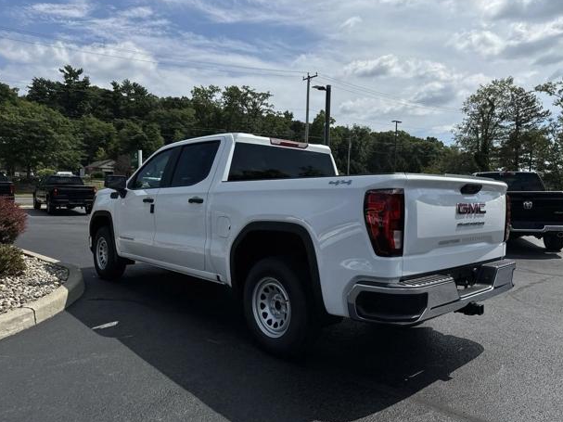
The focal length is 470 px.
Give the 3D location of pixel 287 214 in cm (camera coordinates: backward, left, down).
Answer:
(-382, -5, 3)

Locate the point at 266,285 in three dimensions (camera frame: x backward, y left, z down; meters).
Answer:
(-4.17, 0.13, 0.66)

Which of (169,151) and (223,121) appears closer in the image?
(169,151)

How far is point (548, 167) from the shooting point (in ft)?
136

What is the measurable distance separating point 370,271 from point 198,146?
9.42ft

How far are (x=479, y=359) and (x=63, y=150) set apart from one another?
49.0 m

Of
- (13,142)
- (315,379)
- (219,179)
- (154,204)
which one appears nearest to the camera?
(315,379)

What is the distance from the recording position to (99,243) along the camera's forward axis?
7196mm

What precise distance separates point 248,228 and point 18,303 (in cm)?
285

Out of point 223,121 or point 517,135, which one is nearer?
point 517,135

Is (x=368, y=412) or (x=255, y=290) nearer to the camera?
(x=368, y=412)

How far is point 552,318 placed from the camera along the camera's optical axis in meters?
5.57

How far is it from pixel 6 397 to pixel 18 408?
22 cm

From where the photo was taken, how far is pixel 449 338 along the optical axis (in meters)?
4.74

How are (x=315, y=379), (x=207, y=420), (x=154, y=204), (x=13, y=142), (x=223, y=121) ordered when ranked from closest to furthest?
(x=207, y=420), (x=315, y=379), (x=154, y=204), (x=13, y=142), (x=223, y=121)

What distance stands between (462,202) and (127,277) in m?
5.37

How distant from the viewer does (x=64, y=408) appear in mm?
3138

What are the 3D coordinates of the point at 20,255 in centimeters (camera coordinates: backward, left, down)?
(-624, 351, 60)

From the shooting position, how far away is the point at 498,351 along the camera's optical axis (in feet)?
14.5

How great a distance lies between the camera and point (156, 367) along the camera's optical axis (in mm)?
3818

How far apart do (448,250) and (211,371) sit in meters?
2.13

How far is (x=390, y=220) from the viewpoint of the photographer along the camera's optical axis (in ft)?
10.5

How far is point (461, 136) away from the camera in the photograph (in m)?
49.9
